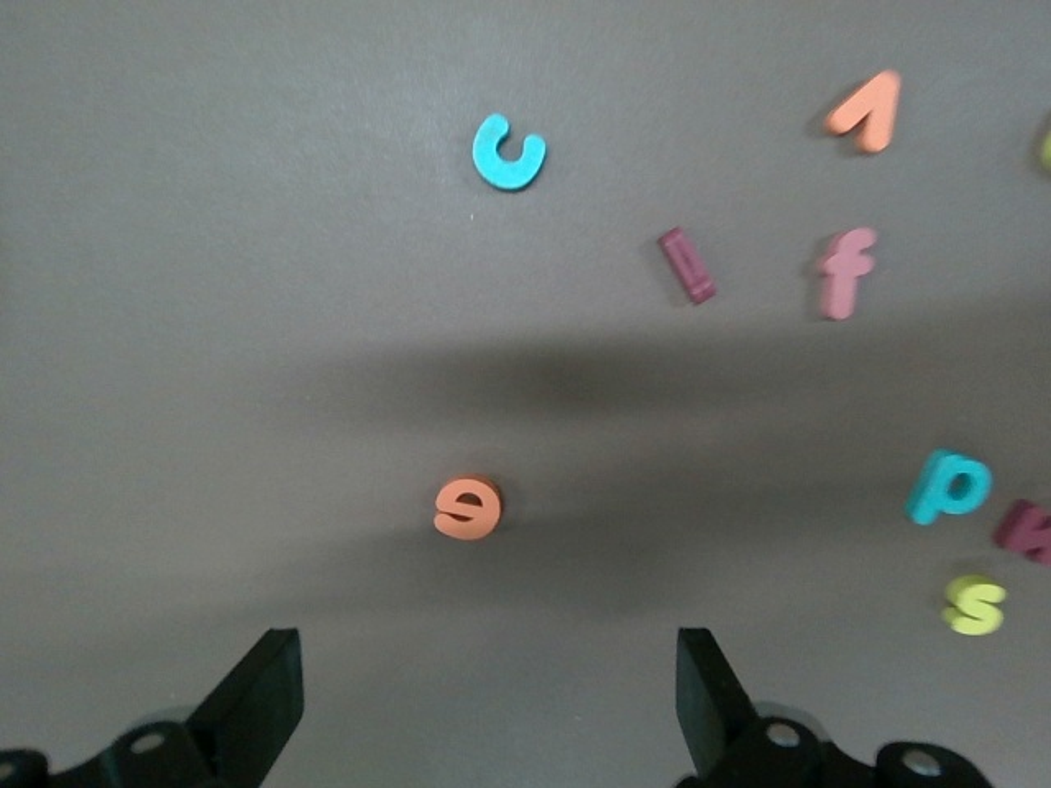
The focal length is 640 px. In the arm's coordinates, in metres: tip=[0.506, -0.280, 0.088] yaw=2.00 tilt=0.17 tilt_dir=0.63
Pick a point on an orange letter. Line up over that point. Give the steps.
Orange letter: pixel (462, 517)
Going straight down, the gripper lands at: (495, 502)
Offset right in the image ≈ -0.013 m
Offset up in the image ≈ -0.007 m
Image right, in the arm's axes = (cos(yaw), sin(yaw)) = (cos(2.00), sin(2.00)) = (-0.416, 0.909)
Image up, in the arm's axes = (-sin(yaw), cos(yaw)) = (-0.909, -0.416)
Move = offset right · image right + offset up · image up = -0.013 · (-0.416, 0.909) + (-0.007) · (-0.909, -0.416) = (0.012, -0.009) m
Target = tip + move = (0.506, -0.280) + (0.012, -0.009) = (0.518, -0.289) m
Distance to move = √(0.012² + (-0.009)²) = 0.015 m
Lined up before the move (within 0.02 m)? 0.015 < 0.02, so yes
